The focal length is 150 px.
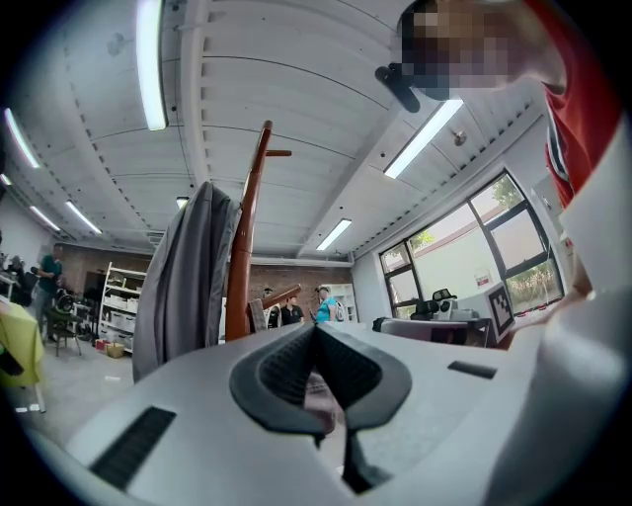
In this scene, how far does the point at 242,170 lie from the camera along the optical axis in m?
1.703

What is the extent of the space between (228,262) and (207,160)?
209.7 cm

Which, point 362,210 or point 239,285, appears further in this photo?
point 362,210

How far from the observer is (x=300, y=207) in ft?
8.330

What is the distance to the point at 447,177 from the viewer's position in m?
1.928

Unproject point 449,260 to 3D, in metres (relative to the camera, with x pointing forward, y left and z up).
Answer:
(2.382, -2.665, -0.171)

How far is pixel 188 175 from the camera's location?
1.541m

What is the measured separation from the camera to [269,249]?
3.801 m

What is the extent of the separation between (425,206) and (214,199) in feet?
11.038

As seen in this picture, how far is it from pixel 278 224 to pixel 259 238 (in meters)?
0.749

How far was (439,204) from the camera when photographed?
2267 millimetres

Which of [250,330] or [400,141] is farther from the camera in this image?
[400,141]

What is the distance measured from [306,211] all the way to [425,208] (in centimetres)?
234.2

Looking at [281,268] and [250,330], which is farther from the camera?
[281,268]

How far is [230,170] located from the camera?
5.476 ft

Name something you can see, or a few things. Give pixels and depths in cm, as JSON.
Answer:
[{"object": "rack pole", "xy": [248, 238], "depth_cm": 23.8}]

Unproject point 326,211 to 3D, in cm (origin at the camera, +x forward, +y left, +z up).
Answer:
(249.8, -17.6, 68.5)

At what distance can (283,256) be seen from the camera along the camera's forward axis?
409.1cm
